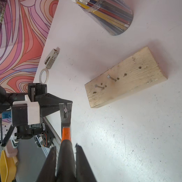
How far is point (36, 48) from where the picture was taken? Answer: About 67.4cm.
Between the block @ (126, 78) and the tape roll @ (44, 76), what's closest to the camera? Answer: I'd say the block.
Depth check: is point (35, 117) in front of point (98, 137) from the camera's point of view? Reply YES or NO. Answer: YES
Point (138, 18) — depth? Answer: 36.9cm, roughly.
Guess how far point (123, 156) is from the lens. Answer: Roughly 35.5cm from the viewpoint.
